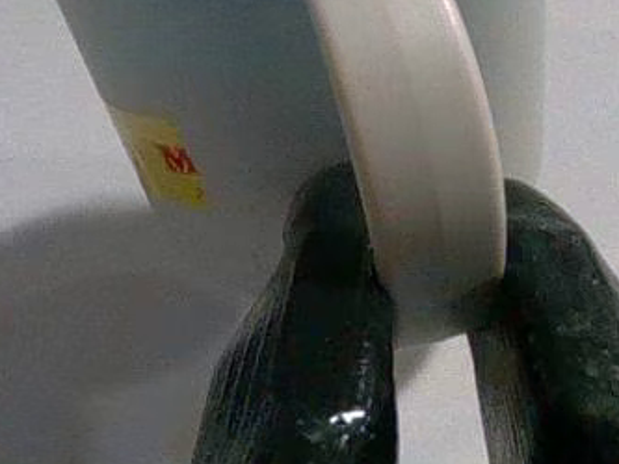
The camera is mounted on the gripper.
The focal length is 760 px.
Input: What's the z-distance of the spot at (526, 227) from the camera?
(A) 6.2in (B) 2.8in (C) 1.3in
Output: B
Input: What's the z-distance of the spot at (179, 127) from the camera?
(A) 4.2in (B) 14.8in (C) 7.8in
Output: A
Input: What's the z-distance of the spot at (458, 314) from the camera?
(A) 2.9in (B) 1.9in (C) 4.2in (D) 1.3in
Output: A
Input: What's the z-distance of the spot at (506, 438) from the camera?
(A) 2.8in (B) 1.4in
Output: A
Input: What's the z-distance of the spot at (209, 461) from the camera?
(A) 2.5in (B) 11.5in (C) 1.2in (D) 5.4in
Output: A
Input: What's the z-distance of the spot at (60, 216) from the camera?
(A) 7.4in (B) 10.9in (C) 16.0in
Output: A
Input: What's the 3D distance the spot at (500, 195) to the spot at (526, 227), in inches?
Output: 0.3in
